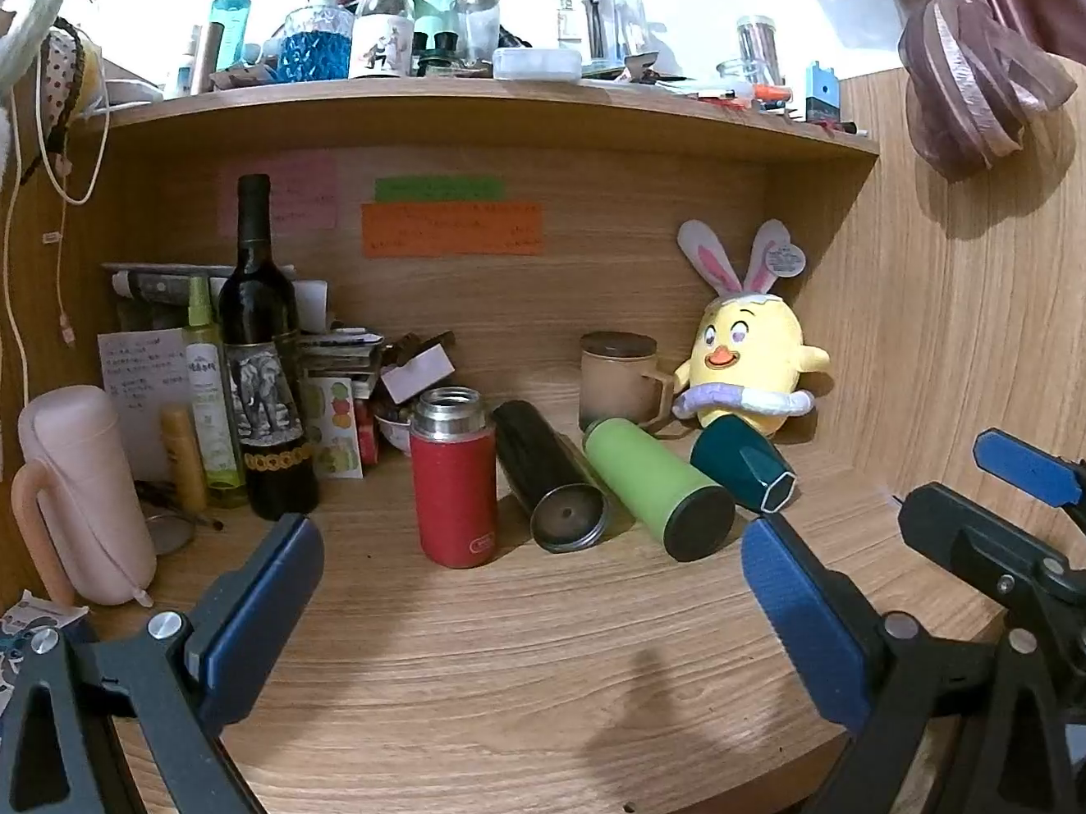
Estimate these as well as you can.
Question: In this photo, which way should my eyes move to go from the red cup @ column 453, row 483 to the green cup @ column 657, row 490, left or right?
Answer: right

Question: A horizontal scan of the image sees the wine bottle @ column 263, row 368 before the lidded mug @ column 620, row 382. At which edge, right or left, does the scan finish?
Answer: right

Question: If the wine bottle @ column 263, row 368 and the yellow plush chick @ column 751, row 362 traded places in a tray, with the yellow plush chick @ column 751, row 362 moving to where the wine bottle @ column 263, row 368 is, which way in the image would the yellow plush chick @ column 751, row 362 move, left or right?
Answer: left

Question: Tap the red cup @ column 453, row 483 on its right side, camera view. Does the red cup @ column 453, row 483 end up farther or closer, relative to the dark teal cup @ column 744, row 462?
Answer: farther

Question: To centre the yellow plush chick @ column 751, row 362, which direction would be productive to pan, left or right?
Answer: right

